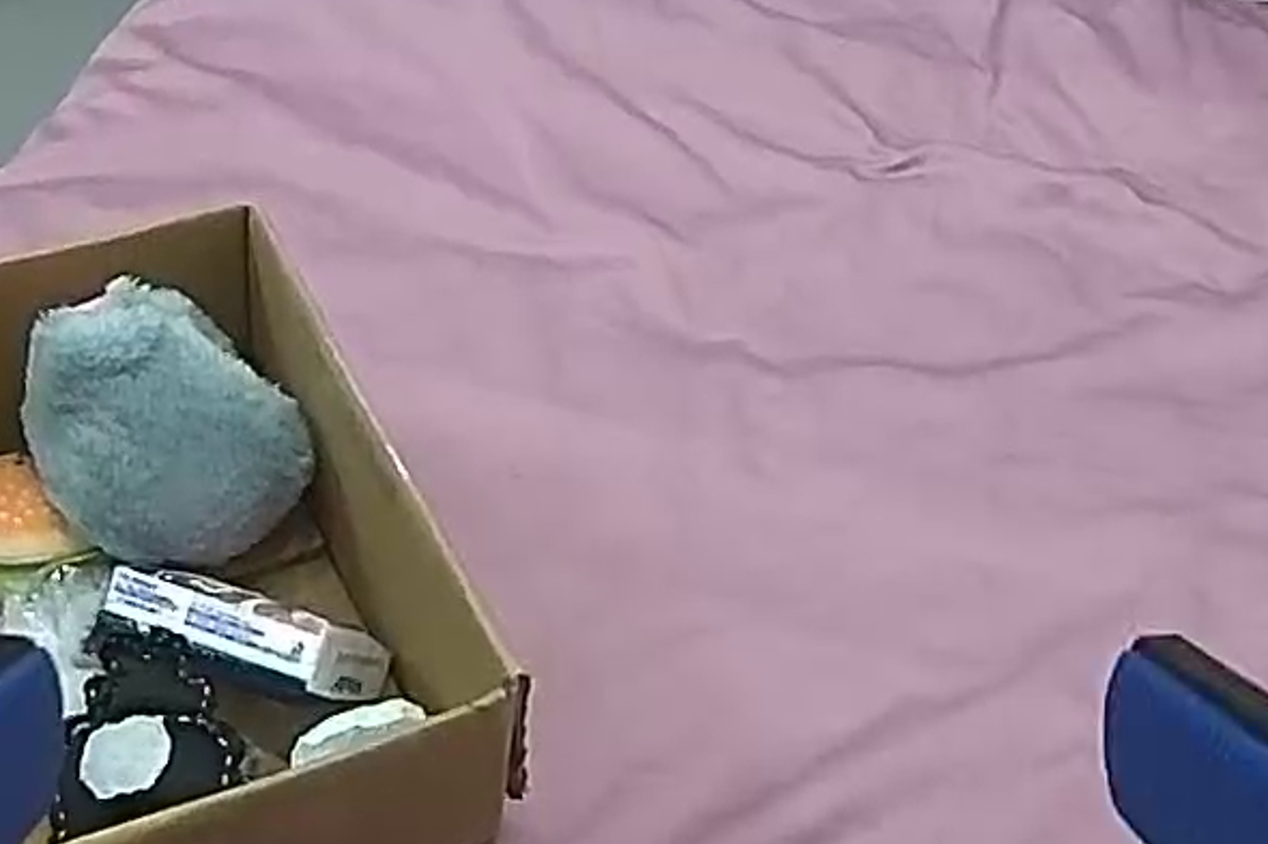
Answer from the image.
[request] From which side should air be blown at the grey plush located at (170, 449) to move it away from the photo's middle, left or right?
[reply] right
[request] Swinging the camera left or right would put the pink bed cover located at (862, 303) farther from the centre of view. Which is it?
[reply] left
